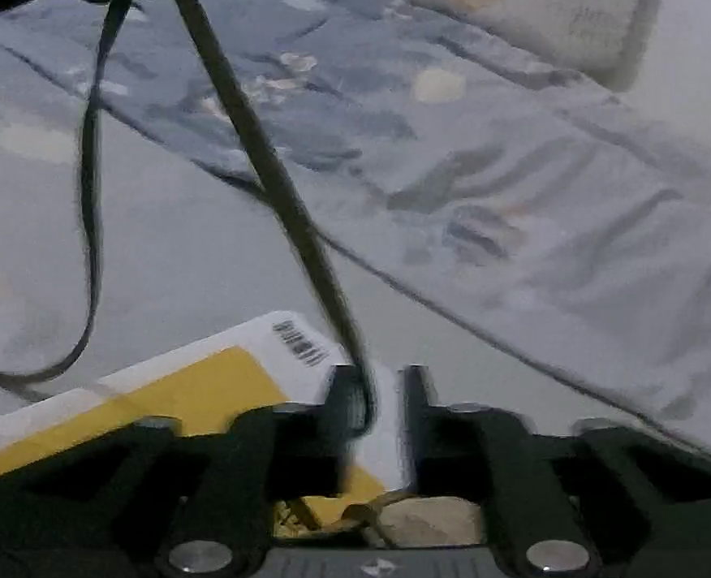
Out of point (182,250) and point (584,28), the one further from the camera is point (584,28).
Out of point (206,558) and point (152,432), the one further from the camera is point (152,432).
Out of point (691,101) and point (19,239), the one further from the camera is point (691,101).
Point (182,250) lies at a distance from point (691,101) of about 108.2 centimeters.
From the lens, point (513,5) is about 112.6 centimeters away.
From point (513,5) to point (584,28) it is 15.8 centimeters.
